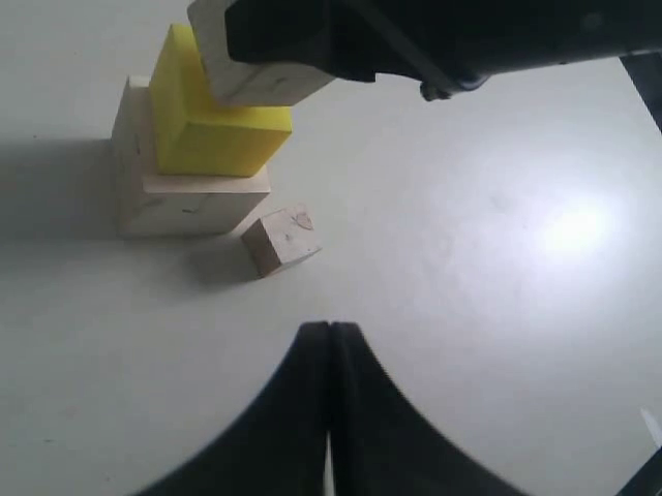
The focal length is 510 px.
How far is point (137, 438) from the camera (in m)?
0.319
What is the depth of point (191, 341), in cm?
35.6
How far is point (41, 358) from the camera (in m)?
0.310
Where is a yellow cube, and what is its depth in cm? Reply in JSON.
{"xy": [205, 138], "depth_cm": 27.5}
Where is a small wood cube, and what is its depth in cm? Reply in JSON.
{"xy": [281, 238], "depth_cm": 37.5}
